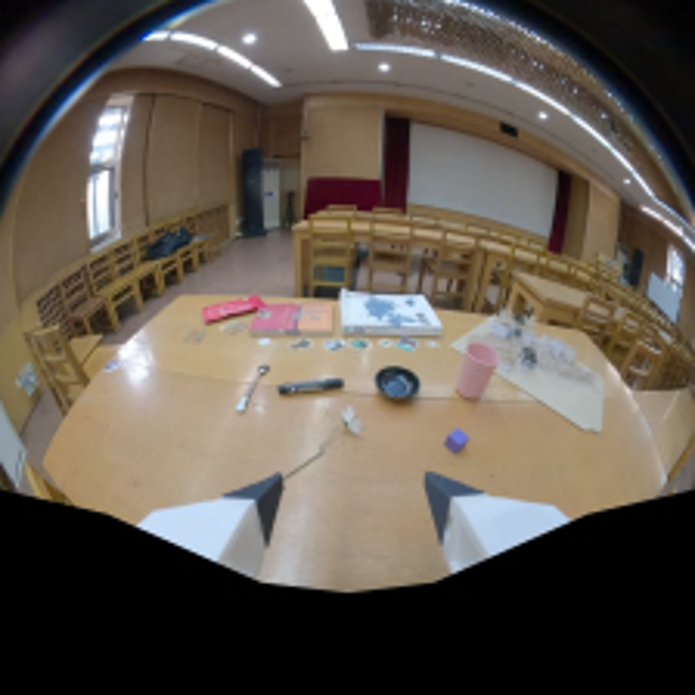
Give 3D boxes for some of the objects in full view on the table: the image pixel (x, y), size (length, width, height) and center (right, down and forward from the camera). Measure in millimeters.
- purple cube: [454, 442], [33, 25, 32], [193, 170, 430] mm
- black bowl: [398, 383], [88, 64, 28], [102, 76, 563] mm

